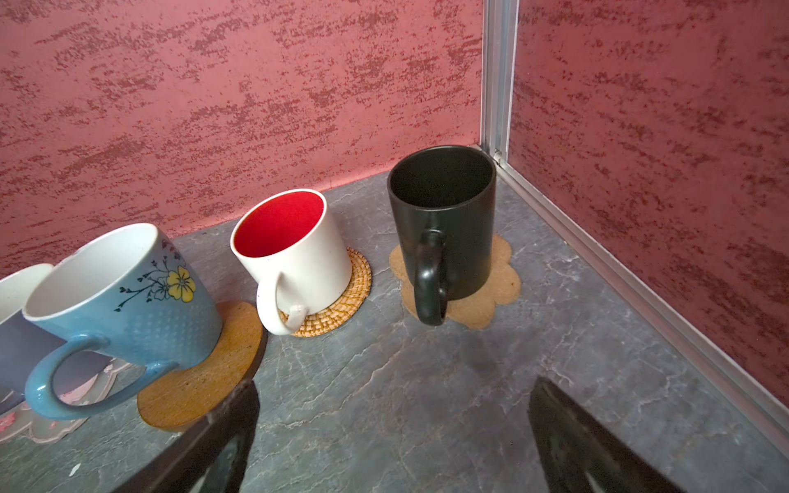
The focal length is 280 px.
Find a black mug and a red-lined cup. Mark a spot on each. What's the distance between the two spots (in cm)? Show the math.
Black mug: pixel (442, 182), depth ~ 24.8 cm
Red-lined cup: pixel (289, 228), depth ~ 27.7 cm
Offset across the image ~ 15.2 cm
Depth offset = 27.7 - 24.8 = 2.9 cm
Total distance = sqrt(offset across the image**2 + depth offset**2) = sqrt(15.2**2 + 2.9**2) = 15.5 cm
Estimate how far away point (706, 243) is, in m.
0.214
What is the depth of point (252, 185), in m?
0.434
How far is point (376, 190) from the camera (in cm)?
40.0
